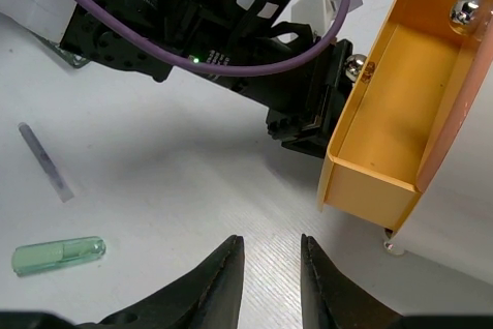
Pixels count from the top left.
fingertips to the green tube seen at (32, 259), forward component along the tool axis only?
11.8 centimetres along the approach axis.
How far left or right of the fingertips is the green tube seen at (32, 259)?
Maybe 24.2 centimetres to the left.
